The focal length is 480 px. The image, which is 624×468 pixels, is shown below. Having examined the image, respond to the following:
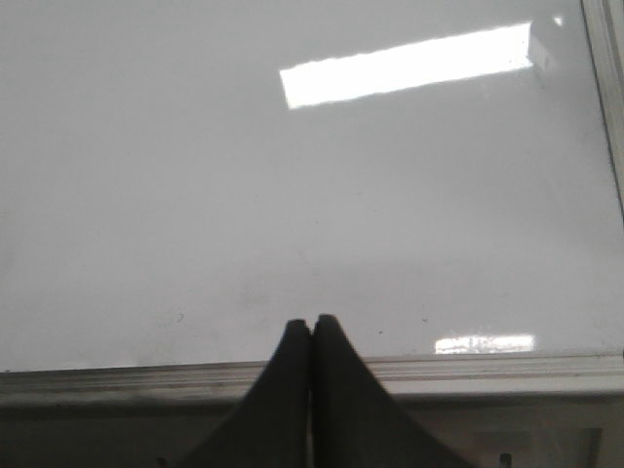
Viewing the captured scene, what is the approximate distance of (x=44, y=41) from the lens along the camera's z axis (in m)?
0.312

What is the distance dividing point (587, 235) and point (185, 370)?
21.0 centimetres

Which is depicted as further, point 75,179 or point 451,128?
point 75,179

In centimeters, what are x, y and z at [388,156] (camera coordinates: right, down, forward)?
(3.9, -3.6, 25.4)

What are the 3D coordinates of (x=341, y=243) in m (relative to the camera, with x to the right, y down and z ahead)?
(0.013, 0.010, 0.249)

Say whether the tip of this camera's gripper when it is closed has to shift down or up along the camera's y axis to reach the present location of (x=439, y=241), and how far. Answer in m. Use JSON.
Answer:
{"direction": "up", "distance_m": 0.023}

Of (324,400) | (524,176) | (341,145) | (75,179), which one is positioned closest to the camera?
(324,400)

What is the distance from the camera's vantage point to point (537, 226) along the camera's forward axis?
0.232m

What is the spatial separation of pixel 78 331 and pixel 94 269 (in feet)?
0.115

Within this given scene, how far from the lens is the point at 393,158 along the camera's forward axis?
25.3 centimetres

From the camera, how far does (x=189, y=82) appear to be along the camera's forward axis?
28.7cm

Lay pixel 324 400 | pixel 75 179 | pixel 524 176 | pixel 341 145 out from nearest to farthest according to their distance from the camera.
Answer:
pixel 324 400
pixel 524 176
pixel 341 145
pixel 75 179

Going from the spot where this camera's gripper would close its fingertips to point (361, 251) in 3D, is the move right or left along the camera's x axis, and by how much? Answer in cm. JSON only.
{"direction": "right", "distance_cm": 2.3}

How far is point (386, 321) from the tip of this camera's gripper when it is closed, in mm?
125

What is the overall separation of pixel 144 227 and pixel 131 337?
0.061 meters

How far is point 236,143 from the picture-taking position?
0.273 meters

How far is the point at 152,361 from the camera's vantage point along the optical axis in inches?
10.10

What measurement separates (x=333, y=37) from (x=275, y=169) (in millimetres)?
83

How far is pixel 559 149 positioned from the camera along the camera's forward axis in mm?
237

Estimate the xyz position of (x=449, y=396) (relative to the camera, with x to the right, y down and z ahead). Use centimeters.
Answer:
(6.1, 7.9, 22.0)

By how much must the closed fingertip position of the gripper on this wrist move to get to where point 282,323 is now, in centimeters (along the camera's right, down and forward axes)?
(-1.8, 2.0, 13.0)

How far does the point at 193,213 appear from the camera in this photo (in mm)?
269

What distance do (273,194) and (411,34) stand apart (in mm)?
117

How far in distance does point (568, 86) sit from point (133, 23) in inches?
10.06

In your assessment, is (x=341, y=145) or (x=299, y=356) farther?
(x=341, y=145)

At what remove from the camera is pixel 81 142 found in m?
0.292

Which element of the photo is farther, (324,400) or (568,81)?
(568,81)
